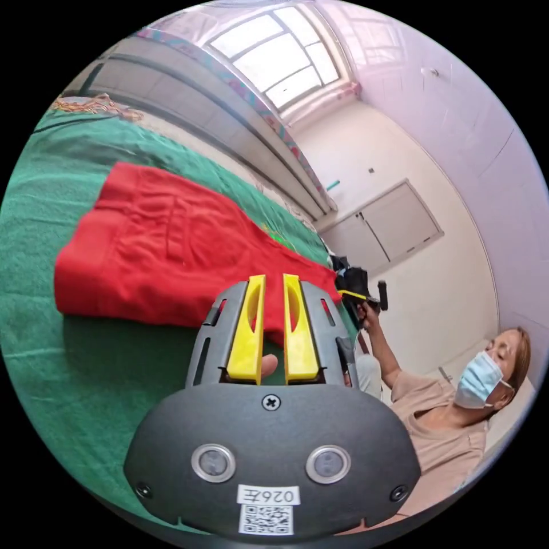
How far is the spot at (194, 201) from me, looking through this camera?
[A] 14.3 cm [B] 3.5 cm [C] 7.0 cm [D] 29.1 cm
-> D
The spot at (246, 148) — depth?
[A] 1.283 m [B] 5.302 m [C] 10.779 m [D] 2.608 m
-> A
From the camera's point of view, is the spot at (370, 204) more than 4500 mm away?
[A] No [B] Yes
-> A
